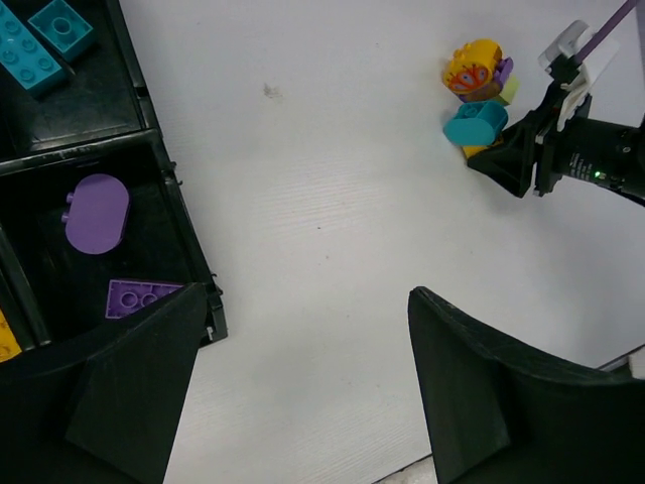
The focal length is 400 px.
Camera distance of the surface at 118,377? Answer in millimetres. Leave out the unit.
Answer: 86
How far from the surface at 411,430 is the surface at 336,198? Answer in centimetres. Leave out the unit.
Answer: 28.3
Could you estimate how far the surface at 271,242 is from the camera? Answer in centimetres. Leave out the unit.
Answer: 39.4
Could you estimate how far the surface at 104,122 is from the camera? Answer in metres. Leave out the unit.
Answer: 0.337
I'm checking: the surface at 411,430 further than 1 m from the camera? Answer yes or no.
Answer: no
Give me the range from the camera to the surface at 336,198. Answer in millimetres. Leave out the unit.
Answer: 420
